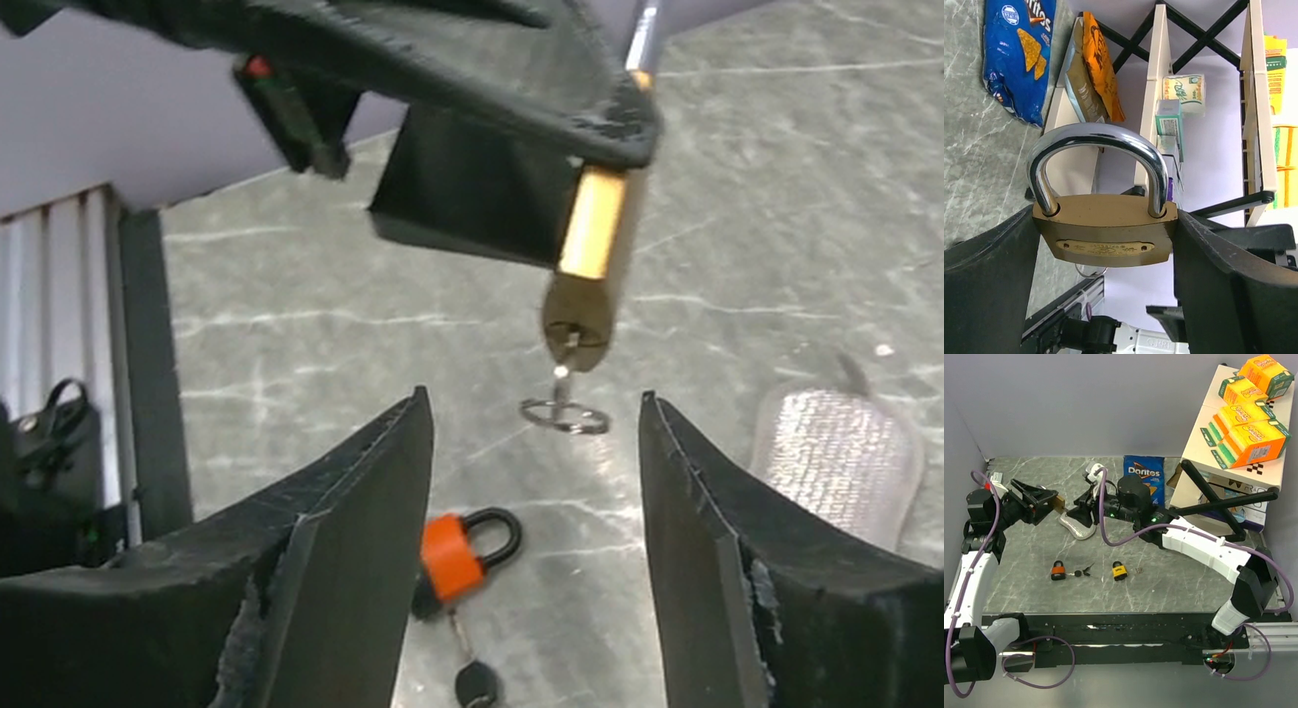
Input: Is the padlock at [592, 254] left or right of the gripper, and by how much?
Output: right: 0.011 m
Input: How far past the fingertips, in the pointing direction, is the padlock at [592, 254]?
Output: 0.027 m
